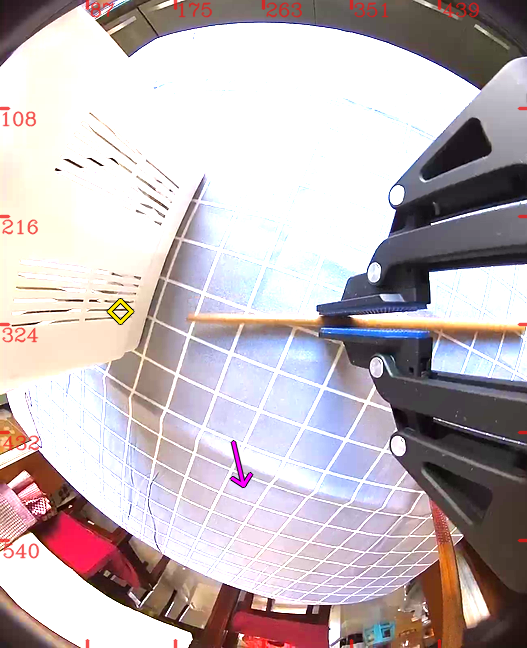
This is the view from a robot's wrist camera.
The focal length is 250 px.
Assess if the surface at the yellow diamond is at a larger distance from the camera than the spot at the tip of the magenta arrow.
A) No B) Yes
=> A) No
